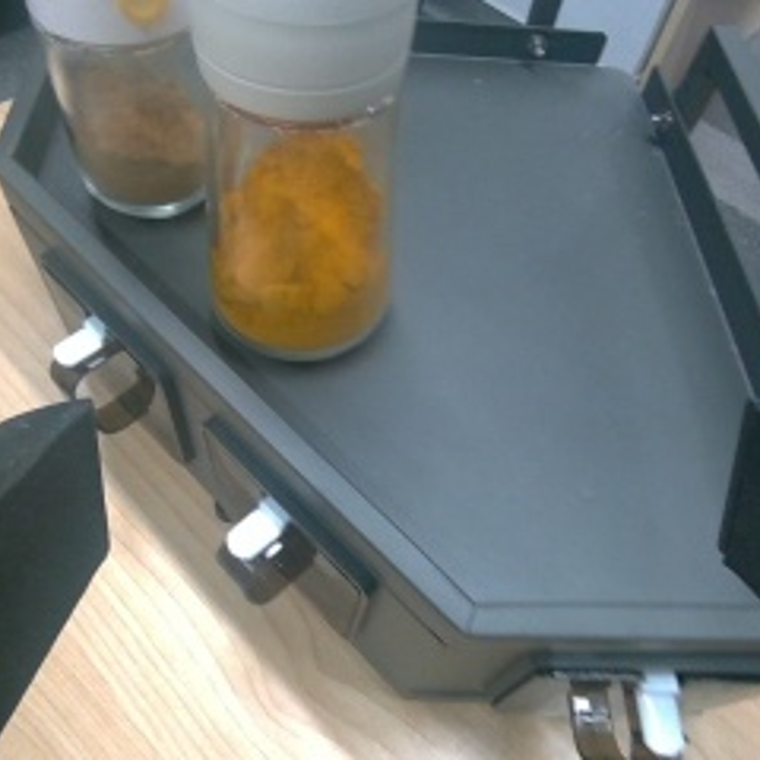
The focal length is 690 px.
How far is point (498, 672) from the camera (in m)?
0.221
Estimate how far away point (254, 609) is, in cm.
30.2
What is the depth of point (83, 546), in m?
0.087
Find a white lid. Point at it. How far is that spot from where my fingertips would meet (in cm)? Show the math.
Where the fingertips would meet: at (408, 420), depth ≈ 11.2 cm
White lid: at (302, 58), depth ≈ 14.5 cm
Ahead = object depth − fingertip depth = 14.5 − 11.2 = 3.3 cm
Right of the fingertips ≈ -2.0 cm
Down from the fingertips ≈ -7.5 cm
Distance = √(ahead² + right² + down²) = √(3.3² + (-2.0)² + (-7.5)²) = 8.4 cm
